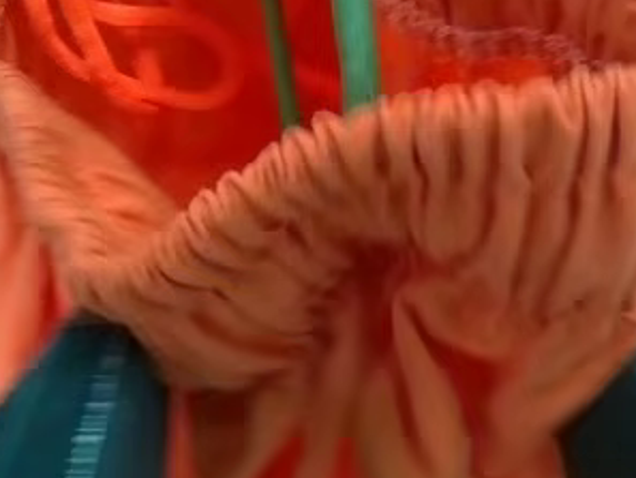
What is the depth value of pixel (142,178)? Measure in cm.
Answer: 9.6 cm
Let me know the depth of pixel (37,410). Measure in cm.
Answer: 6.4 cm
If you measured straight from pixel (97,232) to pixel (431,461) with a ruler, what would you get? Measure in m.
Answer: 0.037 m
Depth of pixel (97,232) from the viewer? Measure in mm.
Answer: 77 mm
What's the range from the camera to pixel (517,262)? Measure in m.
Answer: 0.065 m
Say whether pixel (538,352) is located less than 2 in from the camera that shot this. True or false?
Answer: False
